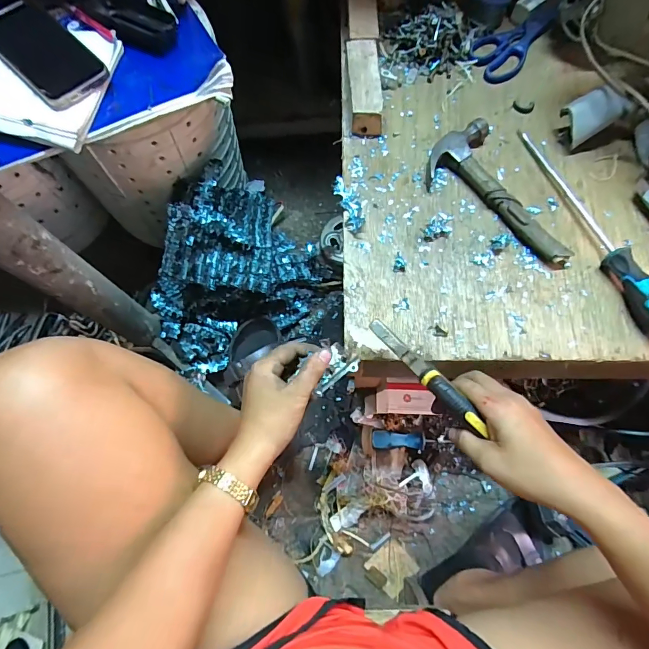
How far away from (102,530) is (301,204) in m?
0.73

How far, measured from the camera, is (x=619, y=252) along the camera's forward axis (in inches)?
16.70

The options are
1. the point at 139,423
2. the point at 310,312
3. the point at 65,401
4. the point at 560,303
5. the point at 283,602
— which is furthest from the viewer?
the point at 310,312

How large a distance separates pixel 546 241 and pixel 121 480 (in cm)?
46.9

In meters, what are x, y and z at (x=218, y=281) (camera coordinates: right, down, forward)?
(-0.167, -0.067, 0.612)

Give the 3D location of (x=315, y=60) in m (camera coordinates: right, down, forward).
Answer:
(-0.018, -0.517, 0.764)

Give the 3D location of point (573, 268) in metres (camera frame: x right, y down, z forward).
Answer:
(0.284, -0.064, 0.446)

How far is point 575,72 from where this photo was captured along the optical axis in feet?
1.74

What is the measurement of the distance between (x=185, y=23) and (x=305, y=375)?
51.3 cm

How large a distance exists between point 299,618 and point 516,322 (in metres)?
0.37

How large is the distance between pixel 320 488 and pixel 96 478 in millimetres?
472

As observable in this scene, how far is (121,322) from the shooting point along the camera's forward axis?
1.945 feet

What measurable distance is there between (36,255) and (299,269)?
1.281 feet

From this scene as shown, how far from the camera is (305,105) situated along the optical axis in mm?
820

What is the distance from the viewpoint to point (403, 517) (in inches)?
26.20

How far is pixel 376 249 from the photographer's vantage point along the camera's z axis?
458mm

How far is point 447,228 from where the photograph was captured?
0.46 m

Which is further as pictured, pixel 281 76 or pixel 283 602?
pixel 281 76

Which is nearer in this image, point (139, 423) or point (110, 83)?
point (139, 423)

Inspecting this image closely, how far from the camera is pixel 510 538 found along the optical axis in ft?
2.03

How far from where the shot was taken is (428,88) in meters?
0.53

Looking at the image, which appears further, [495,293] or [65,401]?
[495,293]

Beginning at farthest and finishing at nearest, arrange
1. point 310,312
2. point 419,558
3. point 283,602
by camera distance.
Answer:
point 310,312, point 419,558, point 283,602
